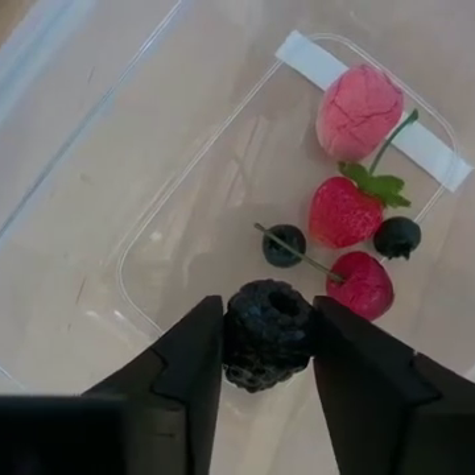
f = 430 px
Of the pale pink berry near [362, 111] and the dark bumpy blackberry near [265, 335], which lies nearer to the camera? dark bumpy blackberry
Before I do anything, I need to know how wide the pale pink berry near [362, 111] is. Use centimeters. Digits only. 2.8
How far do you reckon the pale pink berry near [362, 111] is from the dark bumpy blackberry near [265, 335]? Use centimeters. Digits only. 7.7
